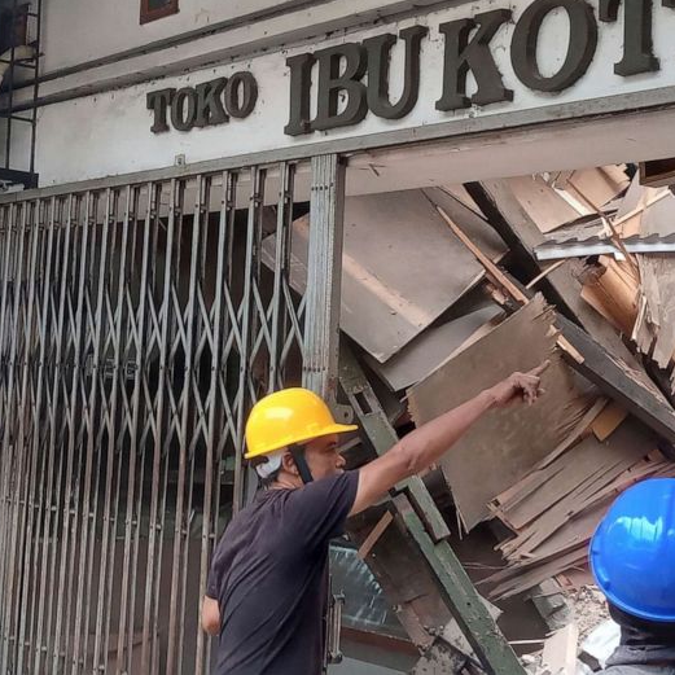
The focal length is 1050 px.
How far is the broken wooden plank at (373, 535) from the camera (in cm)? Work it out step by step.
Opposite edges: (390, 512), (359, 558)
Physical size ~ 29.6 cm
Size in pixels = sqrt((390 - 359)**2 + (558 - 512)**2) = 55 px
Depth = focal length * physical size / size in pixels = 1050 * 29.6 / 55 = 565.1 cm
